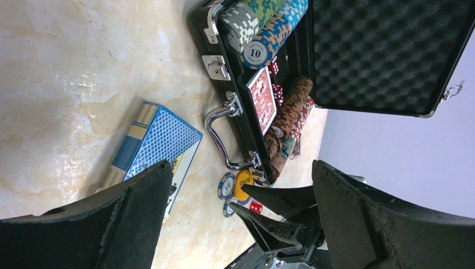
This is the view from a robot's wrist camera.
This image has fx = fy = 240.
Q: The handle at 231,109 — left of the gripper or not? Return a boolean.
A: True
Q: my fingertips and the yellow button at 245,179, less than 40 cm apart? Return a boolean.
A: True
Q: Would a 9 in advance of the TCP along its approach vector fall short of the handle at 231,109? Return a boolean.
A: False
